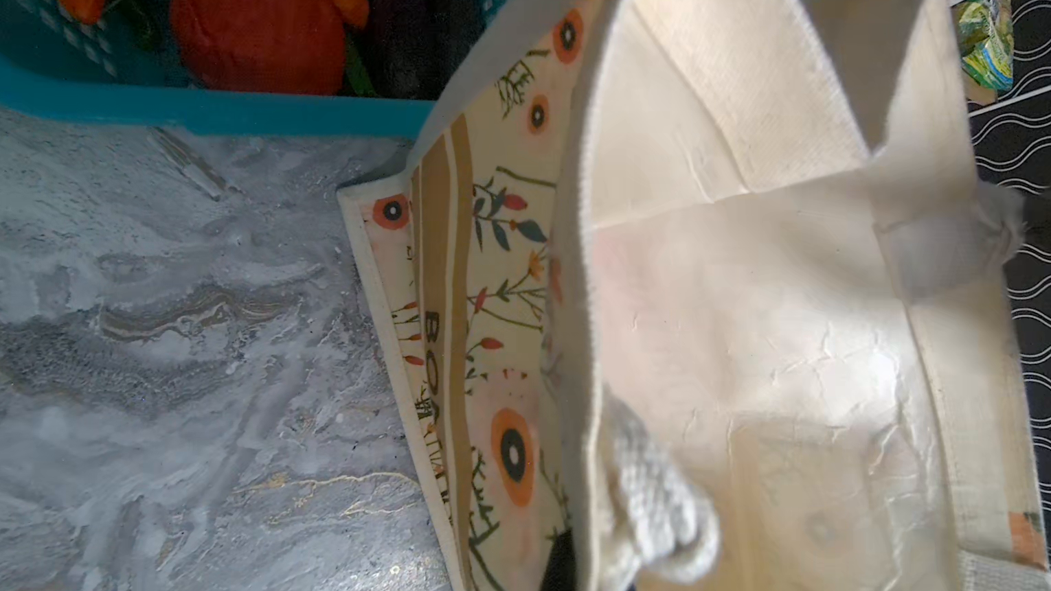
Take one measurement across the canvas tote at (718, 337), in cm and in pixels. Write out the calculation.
True size ≈ 33.0 cm
Endpoints: (392, 382), (1005, 299)
Size in pixels = √((1005 − 392)² + (382 − 299)²) = 619 px
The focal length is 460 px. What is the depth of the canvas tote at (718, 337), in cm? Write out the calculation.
Depth = focal length × true size / size in pixels = 460 × 33.0 / 619 = 24.5 cm
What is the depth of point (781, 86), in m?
0.103
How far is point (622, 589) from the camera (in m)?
0.072
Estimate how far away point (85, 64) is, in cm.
20.3
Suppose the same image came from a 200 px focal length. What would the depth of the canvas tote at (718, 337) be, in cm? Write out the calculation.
Depth = focal length × true size / size in pixels = 200 × 33.0 / 619 = 10.7 cm
